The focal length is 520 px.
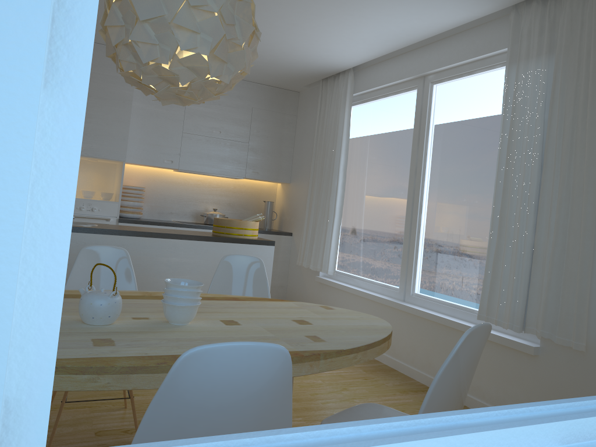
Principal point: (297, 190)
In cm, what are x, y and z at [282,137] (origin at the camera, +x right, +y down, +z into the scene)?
(-19, -66, 636)

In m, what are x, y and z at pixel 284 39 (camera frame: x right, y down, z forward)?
(-0.12, -1.34, 4.54)

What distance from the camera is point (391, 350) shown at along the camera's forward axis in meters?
4.29

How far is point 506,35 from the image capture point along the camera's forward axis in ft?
11.7

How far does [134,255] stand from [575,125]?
296 cm

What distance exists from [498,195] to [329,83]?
2.74 m

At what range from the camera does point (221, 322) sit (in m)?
2.06

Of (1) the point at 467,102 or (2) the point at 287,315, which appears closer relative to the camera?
(2) the point at 287,315

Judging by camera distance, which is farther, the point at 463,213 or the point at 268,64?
the point at 268,64

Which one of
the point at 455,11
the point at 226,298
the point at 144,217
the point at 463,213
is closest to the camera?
the point at 226,298

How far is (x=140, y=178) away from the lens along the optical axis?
5.99 meters

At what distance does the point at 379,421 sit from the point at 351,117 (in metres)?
5.07

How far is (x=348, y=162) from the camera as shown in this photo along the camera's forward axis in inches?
213

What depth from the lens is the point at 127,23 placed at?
188 cm

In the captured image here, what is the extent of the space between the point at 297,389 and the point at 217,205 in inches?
129

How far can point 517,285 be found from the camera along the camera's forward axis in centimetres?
310

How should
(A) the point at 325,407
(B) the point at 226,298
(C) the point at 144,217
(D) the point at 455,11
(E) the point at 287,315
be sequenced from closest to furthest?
(E) the point at 287,315, (B) the point at 226,298, (A) the point at 325,407, (D) the point at 455,11, (C) the point at 144,217

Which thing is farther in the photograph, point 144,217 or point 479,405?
point 144,217

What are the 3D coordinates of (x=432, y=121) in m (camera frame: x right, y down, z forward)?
(1.12, -0.58, 4.30)

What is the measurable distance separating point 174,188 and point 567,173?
4413 millimetres

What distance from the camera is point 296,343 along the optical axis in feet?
6.08

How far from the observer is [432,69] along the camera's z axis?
4.22 m

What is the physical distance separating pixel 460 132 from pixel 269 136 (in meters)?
2.81
